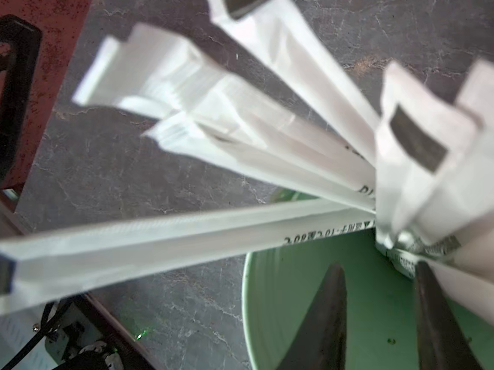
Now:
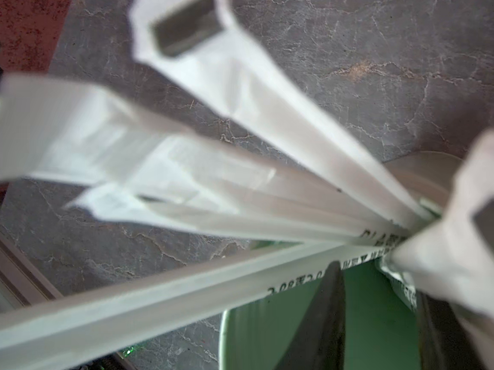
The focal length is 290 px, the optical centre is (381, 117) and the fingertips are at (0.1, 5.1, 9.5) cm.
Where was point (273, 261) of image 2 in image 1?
[290, 212]
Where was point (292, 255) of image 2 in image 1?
[306, 210]
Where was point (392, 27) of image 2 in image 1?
[394, 25]
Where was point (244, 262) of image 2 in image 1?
[268, 208]
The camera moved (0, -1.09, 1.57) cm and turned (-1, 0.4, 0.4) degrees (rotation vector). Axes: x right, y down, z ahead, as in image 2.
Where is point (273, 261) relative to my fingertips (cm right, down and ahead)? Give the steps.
In image 1: (290, 212)
Lens distortion: small
With the camera's turn undone = (290, 212) rotated by (1, -0.4, -0.4) degrees = (289, 207)
Disparity in y = 207 − 261 = -54 px
Pixels from centre = 207 − 117 = 90 px
Depth = (focal length × move down − pixels from centre × move ahead) ÷ disparity = (290 × (-1.09) − 90 × 1.57) ÷ (-54) = (-316.1 − 141.3) ÷ (-54) = -457.4 ÷ (-54) = 8.5 cm
Right of the camera ≈ -3.2 cm
Down from the camera ≈ 3.9 cm
Offset = (right, down, depth) − fingertips = (-3.2, 3.9, 8.5) − (0.1, 5.1, 9.5) = (-3.3, -1.2, -1.0) cm
Between the fingers? maybe
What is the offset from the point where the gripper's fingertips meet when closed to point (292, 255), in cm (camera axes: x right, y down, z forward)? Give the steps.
In image 1: (306, 210)
Lens distortion: small
With the camera's turn undone = (306, 210) rotated by (1, -0.4, -0.4) degrees = (305, 205)
Disparity in y = 205 − 255 = -50 px
Pixels from centre = 205 − 117 = 88 px
Depth = (focal length × move down − pixels from centre × move ahead) ÷ disparity = (290 × (-1.09) − 88 × 1.57) ÷ (-50) = (-316.1 − 138.16) ÷ (-50) = -454.26 ÷ (-50) = 9.1 cm
Right of the camera ≈ -2.8 cm
Down from the camera ≈ 4.0 cm
Offset = (right, down, depth) − fingertips = (-2.8, 4.0, 9.1) − (0.1, 5.1, 9.5) = (-2.9, -1.1, -0.4) cm
Between the fingers? maybe
